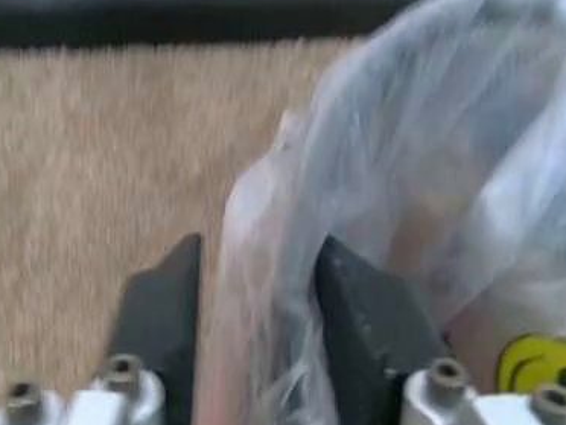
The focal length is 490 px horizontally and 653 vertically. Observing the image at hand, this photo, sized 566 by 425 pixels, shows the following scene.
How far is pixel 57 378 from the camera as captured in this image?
339 millimetres

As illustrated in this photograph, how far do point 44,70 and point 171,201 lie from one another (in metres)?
0.14

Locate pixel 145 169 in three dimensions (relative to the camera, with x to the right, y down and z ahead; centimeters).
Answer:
(-12.0, -2.7, 42.3)

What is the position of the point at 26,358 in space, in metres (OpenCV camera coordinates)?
(-0.187, 0.080, 0.337)

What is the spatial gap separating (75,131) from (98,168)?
3.3 centimetres

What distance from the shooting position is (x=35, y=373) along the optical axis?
33.5cm

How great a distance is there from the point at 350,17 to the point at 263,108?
0.373 ft

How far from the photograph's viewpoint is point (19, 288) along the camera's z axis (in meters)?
0.35

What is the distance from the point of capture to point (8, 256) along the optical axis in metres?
0.36

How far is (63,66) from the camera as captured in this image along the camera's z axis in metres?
0.43

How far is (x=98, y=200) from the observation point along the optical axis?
400 millimetres

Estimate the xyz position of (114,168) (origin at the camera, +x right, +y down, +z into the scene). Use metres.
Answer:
(-0.144, -0.028, 0.415)

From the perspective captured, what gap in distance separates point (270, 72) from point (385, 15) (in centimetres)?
12.7

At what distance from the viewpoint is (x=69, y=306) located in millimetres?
361

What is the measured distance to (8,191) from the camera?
378mm

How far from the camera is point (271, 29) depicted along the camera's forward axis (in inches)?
19.44
